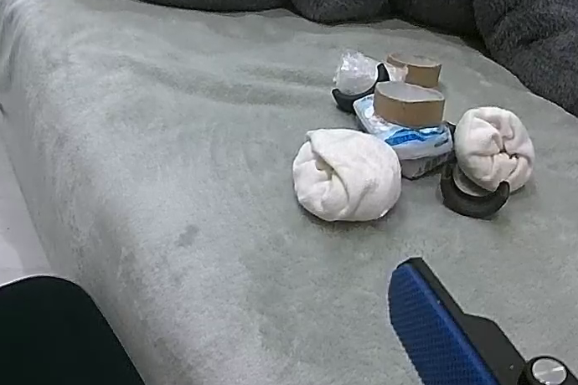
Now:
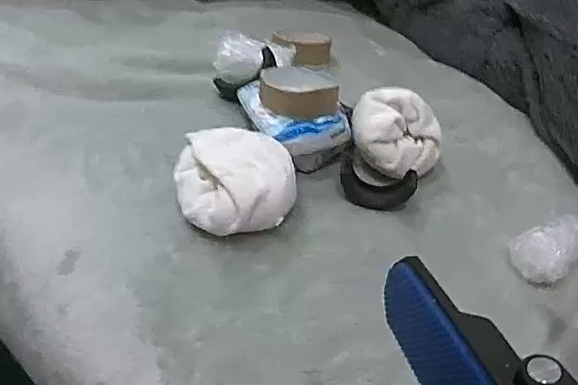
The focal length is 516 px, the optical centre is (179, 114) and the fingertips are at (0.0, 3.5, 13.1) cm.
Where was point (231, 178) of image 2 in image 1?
[346, 169]
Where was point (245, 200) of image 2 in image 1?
[356, 189]
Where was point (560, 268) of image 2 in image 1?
out of view
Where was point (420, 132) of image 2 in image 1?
[515, 150]
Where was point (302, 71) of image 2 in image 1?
[413, 87]
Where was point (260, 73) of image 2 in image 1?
[375, 86]
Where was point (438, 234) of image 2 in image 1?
[525, 246]
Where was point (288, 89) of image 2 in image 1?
[400, 99]
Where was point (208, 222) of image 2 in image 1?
[320, 207]
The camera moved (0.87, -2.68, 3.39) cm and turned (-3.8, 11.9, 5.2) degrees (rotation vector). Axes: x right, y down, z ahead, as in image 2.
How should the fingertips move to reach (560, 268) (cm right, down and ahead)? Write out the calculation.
Match in image 1: out of view, so can't triangulate
Depth ~ 23.0 cm
Right of the camera ~ 22.3 cm
Down from the camera ~ 9.0 cm
Offset = (right, down, depth) - fingertips = (22.3, 9.0, 23.0) - (0.0, 3.5, 13.1) = (22.3, 5.5, 9.9) cm
Between the fingers? no
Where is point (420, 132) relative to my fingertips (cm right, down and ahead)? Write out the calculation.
Match in image 1: (515, 150)
Lens distortion: too large to triangulate
Depth ~ 31.5 cm
Right of the camera ~ 16.0 cm
Down from the camera ~ 1.2 cm
Offset = (right, down, depth) - fingertips = (16.0, 1.2, 31.5) - (0.0, 3.5, 13.1) = (16.0, -2.3, 18.4) cm
Between the fingers? no
